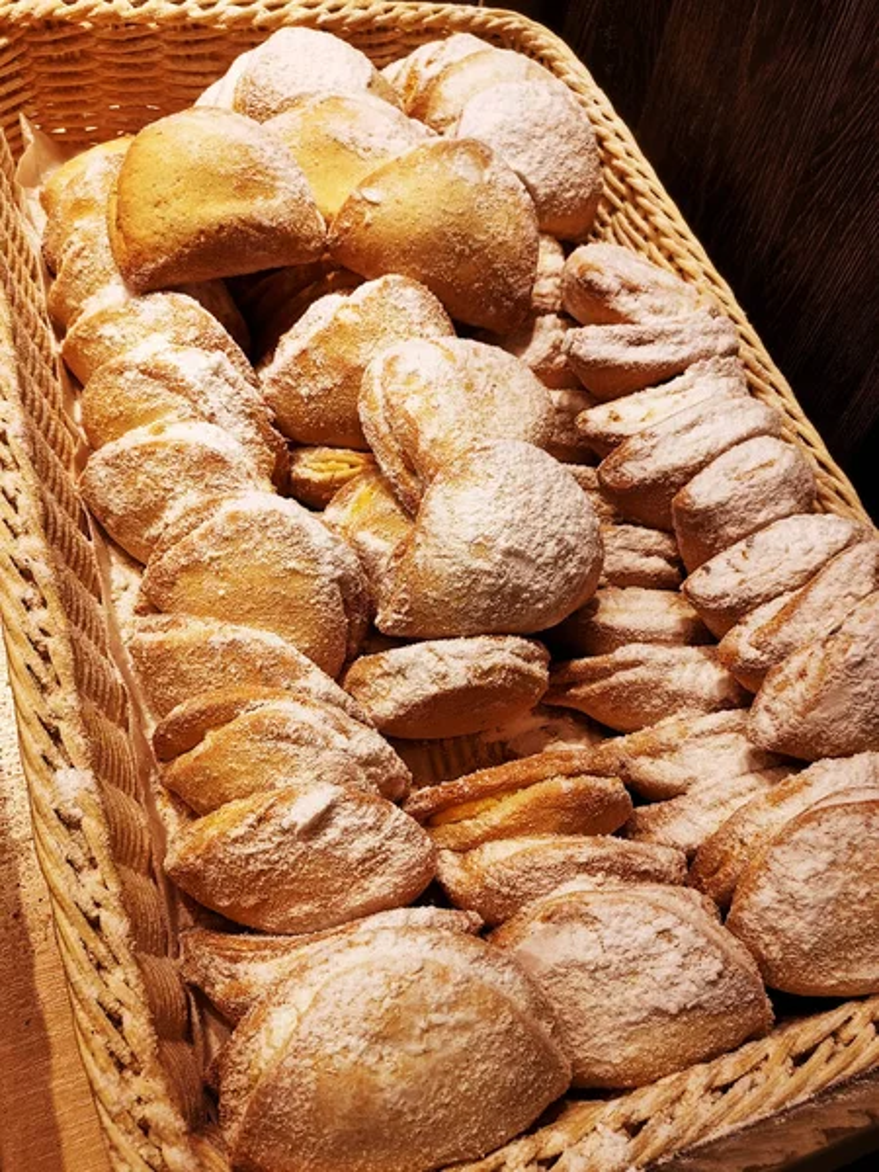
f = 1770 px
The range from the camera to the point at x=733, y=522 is 67.4 centimetres.
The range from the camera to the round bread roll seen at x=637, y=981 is 54.0 centimetres.
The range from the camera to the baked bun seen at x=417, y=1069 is 50.4 centimetres.
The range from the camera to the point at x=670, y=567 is 71.6 centimetres.
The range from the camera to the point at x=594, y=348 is 71.9 centimetres.
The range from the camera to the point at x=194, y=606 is 63.1 centimetres.
